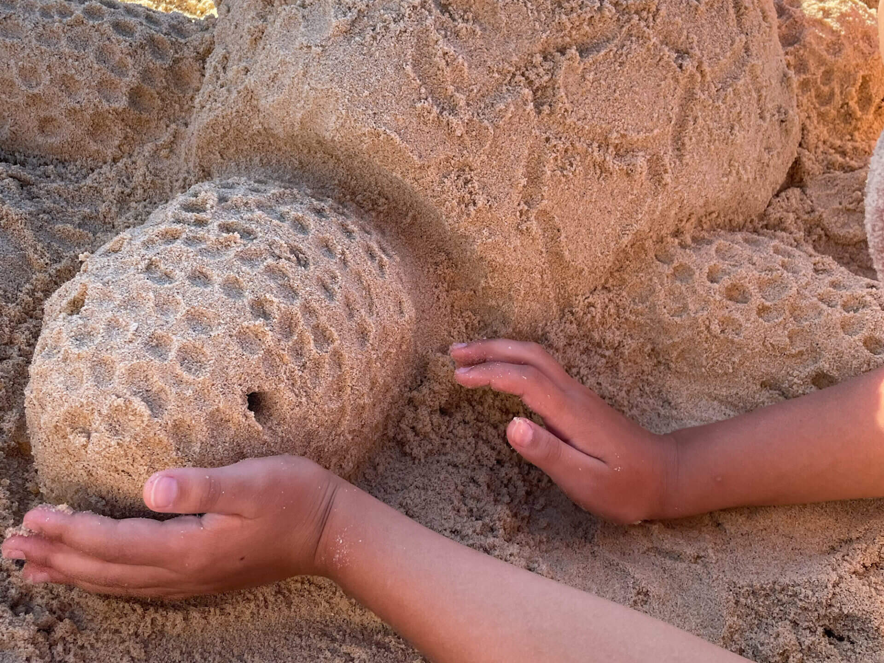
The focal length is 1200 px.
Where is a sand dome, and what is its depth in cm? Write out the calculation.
Pixel: (217, 345)
Edge pixels: (28, 424), (399, 270)
Size in pixels = √((399 − 28)² + (424 − 270)²) = 402 px
True size ≈ 18.5 cm
Depth = focal length × true size ÷ size in pixels = 1200 × 18.5 ÷ 402 = 55.2 cm
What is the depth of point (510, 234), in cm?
63.5
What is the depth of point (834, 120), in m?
0.77
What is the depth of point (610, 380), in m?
0.68
